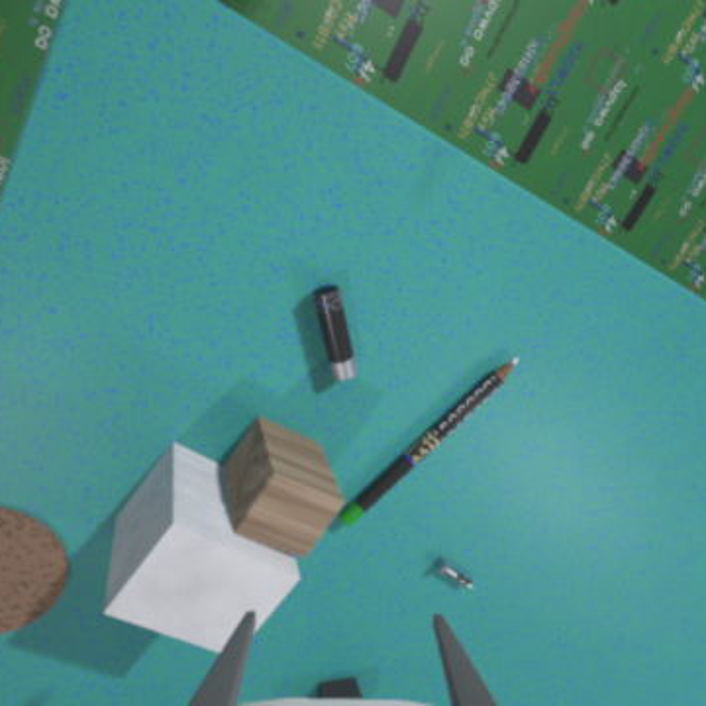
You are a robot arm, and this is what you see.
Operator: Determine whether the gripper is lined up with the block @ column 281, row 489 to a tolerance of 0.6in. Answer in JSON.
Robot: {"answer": false}
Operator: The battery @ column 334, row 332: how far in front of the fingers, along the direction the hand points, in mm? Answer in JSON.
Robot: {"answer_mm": 136}
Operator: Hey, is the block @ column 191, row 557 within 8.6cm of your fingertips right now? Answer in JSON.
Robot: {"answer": false}
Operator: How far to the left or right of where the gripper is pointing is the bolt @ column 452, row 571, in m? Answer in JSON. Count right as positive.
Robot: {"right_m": 0.074}
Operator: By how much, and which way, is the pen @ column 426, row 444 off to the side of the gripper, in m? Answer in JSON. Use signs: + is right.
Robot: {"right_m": 0.049}
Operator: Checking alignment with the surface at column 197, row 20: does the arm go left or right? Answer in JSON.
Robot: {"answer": "left"}
